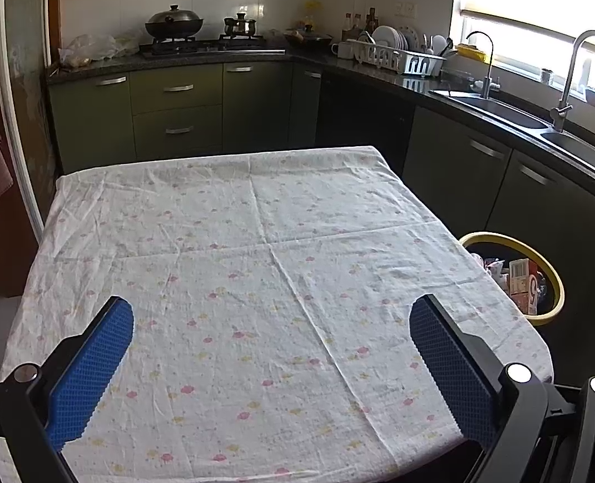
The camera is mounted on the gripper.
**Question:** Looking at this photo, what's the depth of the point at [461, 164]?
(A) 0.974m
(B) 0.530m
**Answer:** A

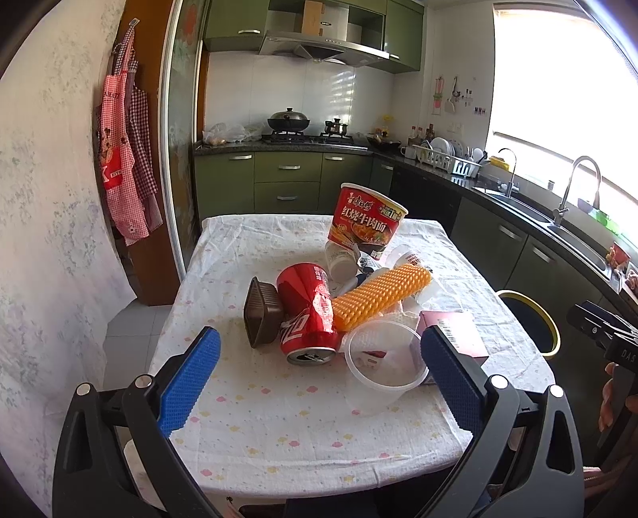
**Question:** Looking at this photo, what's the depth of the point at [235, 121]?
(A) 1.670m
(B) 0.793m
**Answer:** A

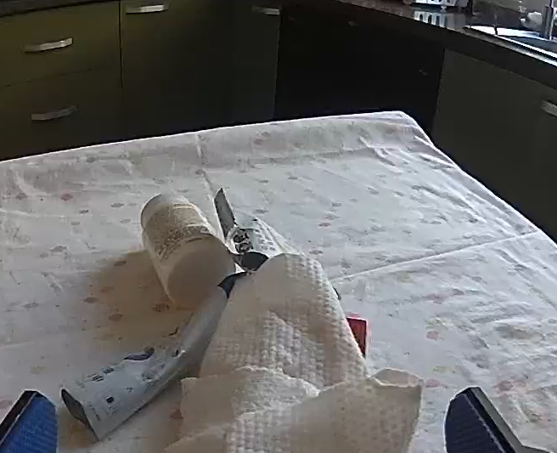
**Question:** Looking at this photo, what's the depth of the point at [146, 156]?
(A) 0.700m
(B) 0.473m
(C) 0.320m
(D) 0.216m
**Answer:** B

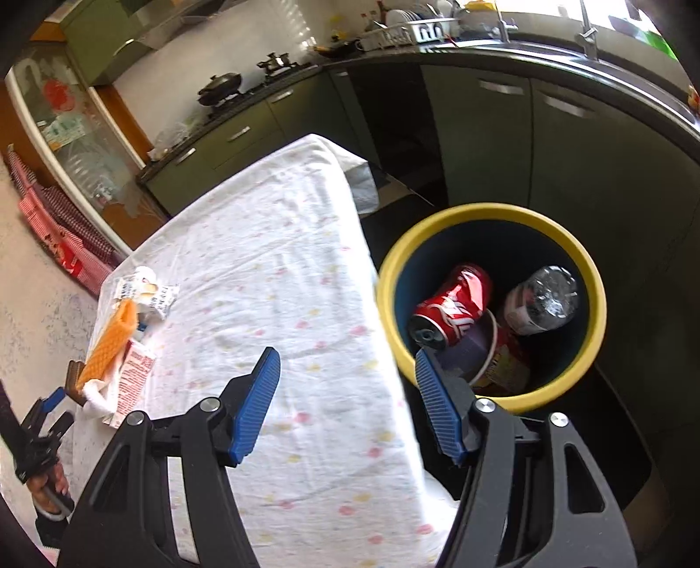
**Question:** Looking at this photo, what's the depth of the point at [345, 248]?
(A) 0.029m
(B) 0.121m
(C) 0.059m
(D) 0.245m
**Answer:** D

